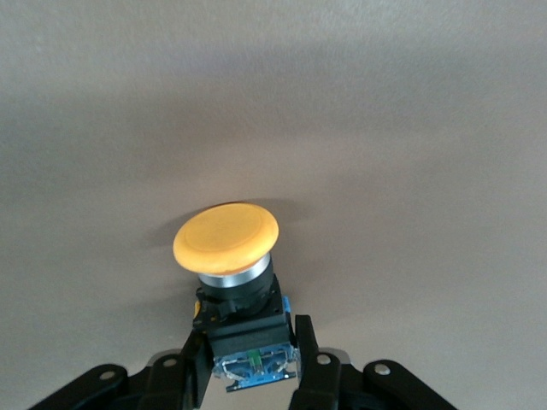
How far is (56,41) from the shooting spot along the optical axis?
101 millimetres

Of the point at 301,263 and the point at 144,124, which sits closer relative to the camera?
the point at 144,124

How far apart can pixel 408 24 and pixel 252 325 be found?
0.13m

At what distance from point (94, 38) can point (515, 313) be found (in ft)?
0.87

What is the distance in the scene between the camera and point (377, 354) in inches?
7.81

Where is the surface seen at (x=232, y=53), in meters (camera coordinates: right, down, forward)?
(-0.015, -0.053, 0.113)

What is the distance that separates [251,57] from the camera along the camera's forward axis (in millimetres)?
115

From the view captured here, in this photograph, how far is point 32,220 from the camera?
0.12m

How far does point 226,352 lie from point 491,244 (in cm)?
15.0

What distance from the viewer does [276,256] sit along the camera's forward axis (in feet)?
0.50

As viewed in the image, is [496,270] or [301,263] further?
[496,270]

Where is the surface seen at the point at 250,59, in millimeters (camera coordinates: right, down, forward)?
(-9, -52, 115)

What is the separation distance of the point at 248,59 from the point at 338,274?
10.7 cm

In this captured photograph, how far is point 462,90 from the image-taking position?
13.7cm

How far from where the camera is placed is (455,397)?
9.38 inches

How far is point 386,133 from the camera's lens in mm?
139
